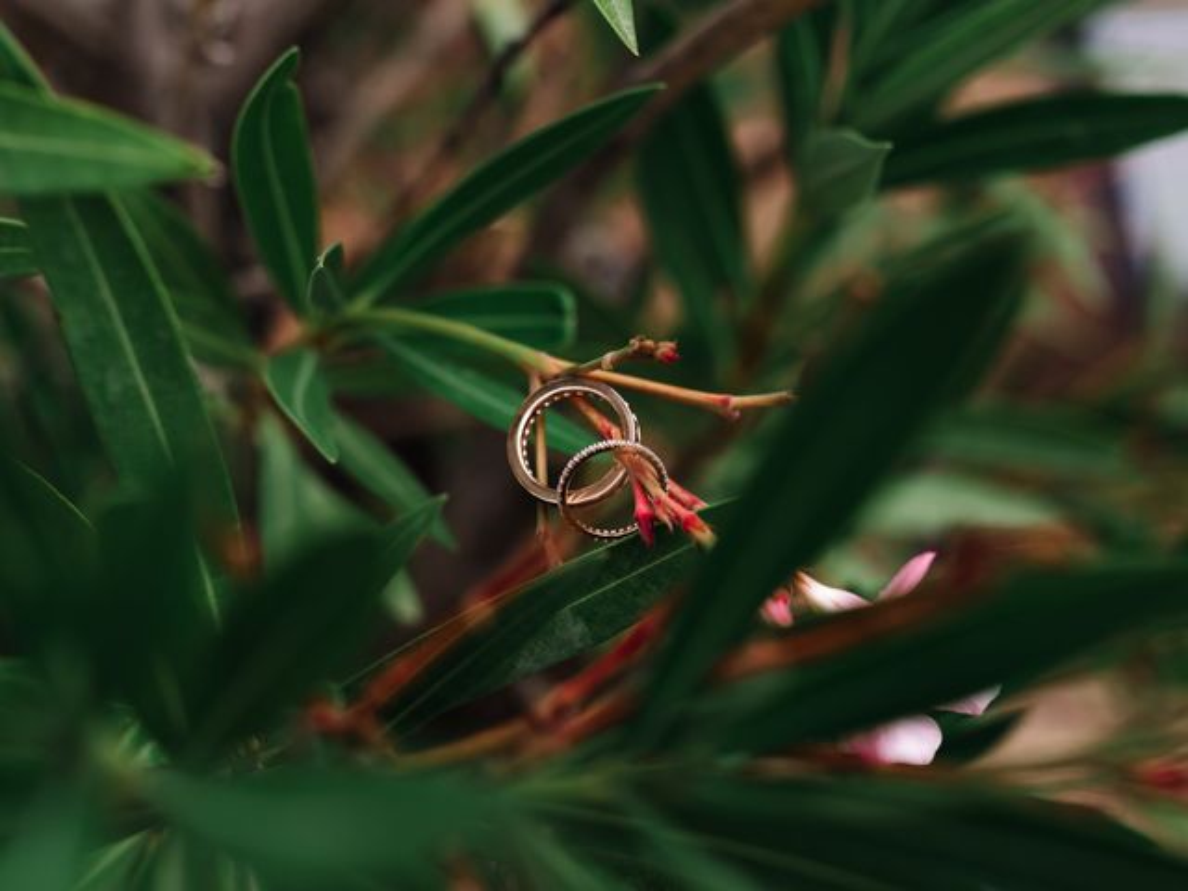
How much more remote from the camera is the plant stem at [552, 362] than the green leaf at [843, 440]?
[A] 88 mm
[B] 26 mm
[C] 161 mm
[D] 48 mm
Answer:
A
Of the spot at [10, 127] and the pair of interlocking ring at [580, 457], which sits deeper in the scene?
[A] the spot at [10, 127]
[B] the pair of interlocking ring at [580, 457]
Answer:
B
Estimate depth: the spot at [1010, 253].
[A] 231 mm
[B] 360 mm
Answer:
A
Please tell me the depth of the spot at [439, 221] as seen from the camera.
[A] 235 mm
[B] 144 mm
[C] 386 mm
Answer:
C
